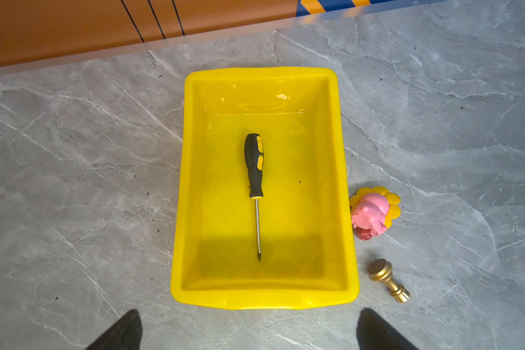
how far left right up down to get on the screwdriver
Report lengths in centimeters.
right by 0.3, up by 0.3
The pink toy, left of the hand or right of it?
right
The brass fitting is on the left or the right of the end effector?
right
